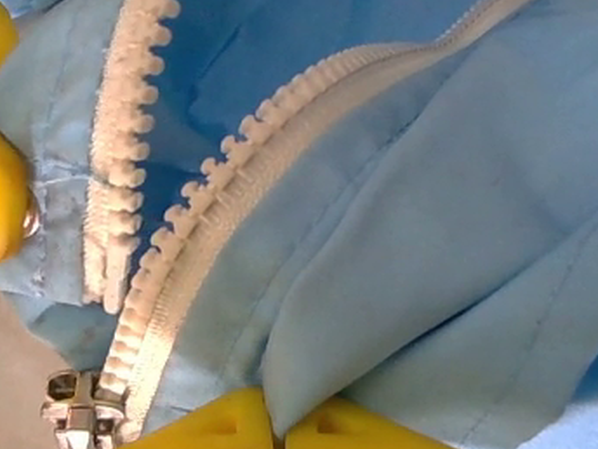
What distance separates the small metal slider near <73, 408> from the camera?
About 10.2 cm from the camera.

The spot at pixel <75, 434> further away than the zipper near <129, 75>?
Yes

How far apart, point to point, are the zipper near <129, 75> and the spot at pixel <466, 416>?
Roughly 6.7 cm in a straight line.

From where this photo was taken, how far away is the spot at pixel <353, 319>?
Roughly 9.1 cm from the viewpoint.

